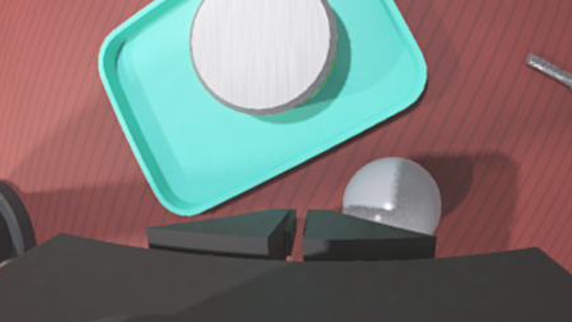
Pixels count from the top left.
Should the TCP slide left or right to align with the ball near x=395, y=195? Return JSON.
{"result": "right"}
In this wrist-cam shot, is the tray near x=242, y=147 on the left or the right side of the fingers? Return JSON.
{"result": "left"}
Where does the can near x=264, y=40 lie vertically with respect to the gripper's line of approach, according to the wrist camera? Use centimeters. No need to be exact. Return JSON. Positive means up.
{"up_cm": 7}
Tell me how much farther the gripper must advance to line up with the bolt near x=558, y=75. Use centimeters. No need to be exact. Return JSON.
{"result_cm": 8}
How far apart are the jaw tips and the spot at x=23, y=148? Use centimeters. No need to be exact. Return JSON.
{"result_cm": 28}
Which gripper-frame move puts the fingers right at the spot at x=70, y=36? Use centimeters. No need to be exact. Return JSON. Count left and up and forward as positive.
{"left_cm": 19, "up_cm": 9, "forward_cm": 11}
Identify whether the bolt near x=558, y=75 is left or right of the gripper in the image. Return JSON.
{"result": "right"}
